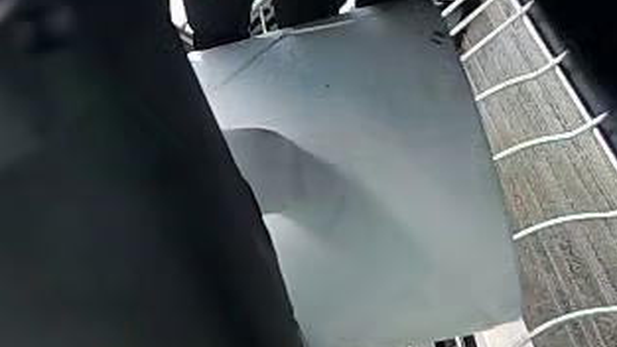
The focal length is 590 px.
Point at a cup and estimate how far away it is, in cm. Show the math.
Position in the image: (379, 176)
Edges: (317, 27), (412, 342)
Apparent span = √((412 − 317)² + (342 − 27)²) = 329 px
Actual span ≈ 6.3 cm
Depth = focal length × actual span ÷ apparent span = 590 × 6.3 ÷ 329 = 11.3 cm
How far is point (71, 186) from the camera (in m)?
0.047
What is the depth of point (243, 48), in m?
0.122
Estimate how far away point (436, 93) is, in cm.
11.0
